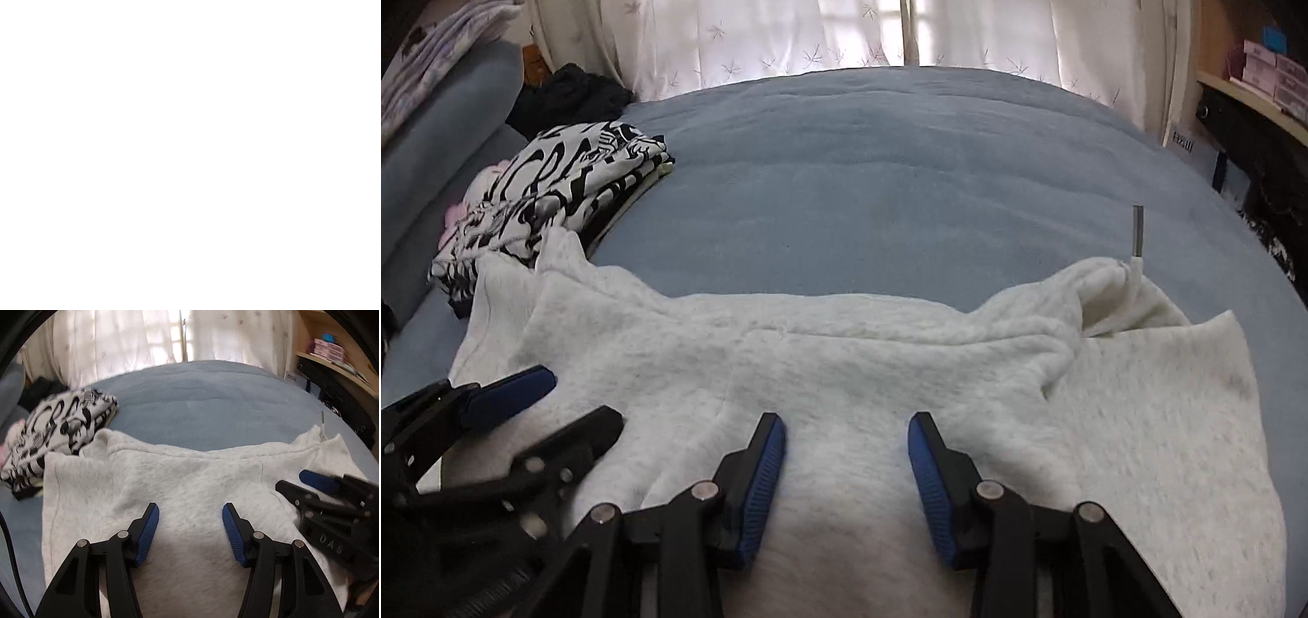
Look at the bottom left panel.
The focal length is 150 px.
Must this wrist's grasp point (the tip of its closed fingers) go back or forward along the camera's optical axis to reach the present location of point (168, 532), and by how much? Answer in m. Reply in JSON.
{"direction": "back", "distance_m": 0.024}

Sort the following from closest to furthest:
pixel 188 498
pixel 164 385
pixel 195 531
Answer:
pixel 195 531
pixel 188 498
pixel 164 385

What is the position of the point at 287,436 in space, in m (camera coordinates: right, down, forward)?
(0.190, -0.065, 0.225)

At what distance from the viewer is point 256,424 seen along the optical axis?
247 millimetres

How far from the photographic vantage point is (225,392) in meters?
0.36

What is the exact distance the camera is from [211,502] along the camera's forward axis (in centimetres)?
12.5

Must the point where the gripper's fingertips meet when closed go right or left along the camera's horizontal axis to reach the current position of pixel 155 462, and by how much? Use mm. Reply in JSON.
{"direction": "left", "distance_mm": 32}

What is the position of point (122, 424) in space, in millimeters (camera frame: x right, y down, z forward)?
(-135, -93, 265)

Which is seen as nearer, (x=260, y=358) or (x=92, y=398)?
(x=92, y=398)

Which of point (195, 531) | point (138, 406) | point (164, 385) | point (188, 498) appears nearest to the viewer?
point (195, 531)

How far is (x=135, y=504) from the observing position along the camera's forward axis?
125 mm

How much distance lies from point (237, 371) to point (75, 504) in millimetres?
796

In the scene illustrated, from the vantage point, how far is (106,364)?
0.77 m

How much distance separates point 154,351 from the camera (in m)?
0.80

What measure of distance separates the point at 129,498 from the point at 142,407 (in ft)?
0.85

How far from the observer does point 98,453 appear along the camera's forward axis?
0.16 metres

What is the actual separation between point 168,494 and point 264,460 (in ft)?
0.38

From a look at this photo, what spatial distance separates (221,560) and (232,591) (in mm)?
27

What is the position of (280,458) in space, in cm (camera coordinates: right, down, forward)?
(11.6, -1.5, 15.7)

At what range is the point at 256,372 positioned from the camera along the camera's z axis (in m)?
0.61

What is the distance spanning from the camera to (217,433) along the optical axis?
0.749ft

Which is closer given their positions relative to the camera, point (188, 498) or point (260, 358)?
point (188, 498)

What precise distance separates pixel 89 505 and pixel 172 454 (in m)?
0.11

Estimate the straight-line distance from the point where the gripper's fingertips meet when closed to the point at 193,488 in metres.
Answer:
0.02

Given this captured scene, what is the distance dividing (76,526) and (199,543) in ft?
0.43

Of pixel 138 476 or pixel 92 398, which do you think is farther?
pixel 92 398

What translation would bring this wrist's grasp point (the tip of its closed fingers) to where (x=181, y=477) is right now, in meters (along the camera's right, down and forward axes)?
(-0.007, -0.028, 0.010)
